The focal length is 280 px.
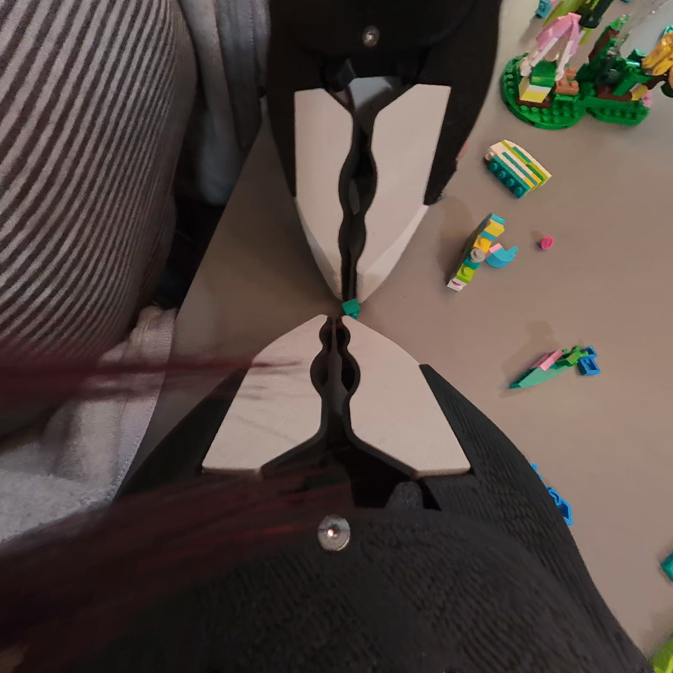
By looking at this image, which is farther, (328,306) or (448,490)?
(328,306)

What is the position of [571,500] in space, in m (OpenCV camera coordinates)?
(0.112, 0.078, 0.134)

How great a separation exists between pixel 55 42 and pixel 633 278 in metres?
0.291

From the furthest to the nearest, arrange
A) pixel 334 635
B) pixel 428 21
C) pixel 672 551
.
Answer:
pixel 672 551, pixel 428 21, pixel 334 635

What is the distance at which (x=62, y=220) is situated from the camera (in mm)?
99

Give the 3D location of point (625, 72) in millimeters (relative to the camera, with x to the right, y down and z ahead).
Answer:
(200, -182, 195)

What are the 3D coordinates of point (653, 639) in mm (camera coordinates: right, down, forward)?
(133, 127, 118)

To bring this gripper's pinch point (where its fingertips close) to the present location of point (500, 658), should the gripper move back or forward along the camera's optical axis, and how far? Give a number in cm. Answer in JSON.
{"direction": "back", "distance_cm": 10.7}

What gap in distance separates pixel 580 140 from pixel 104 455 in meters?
0.337

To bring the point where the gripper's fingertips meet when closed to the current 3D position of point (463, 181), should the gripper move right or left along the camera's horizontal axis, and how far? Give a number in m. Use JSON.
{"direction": "right", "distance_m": 0.087}

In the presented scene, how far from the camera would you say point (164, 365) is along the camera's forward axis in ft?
0.450

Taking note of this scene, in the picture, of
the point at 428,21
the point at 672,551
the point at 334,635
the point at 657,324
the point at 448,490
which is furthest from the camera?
the point at 657,324

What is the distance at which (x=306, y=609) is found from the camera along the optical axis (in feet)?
0.135

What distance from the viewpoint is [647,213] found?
189 millimetres

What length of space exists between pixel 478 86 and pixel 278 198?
0.387 ft

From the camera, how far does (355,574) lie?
1.76 inches

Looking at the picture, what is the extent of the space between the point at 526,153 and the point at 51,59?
0.796 ft

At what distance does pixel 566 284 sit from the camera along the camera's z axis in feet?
0.559

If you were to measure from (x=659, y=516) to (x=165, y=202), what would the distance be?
306 millimetres

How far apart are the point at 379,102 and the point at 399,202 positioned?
44mm

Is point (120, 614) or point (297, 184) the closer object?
point (120, 614)

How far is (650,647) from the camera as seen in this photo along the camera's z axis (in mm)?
117

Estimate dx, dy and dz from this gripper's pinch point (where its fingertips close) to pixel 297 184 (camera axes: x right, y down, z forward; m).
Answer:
(-0.018, -0.063, -0.013)

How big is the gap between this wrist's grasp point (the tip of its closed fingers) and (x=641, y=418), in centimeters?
16.7

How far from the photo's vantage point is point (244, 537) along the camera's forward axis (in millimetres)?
51

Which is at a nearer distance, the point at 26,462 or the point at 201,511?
the point at 201,511

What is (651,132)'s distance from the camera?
0.214 meters
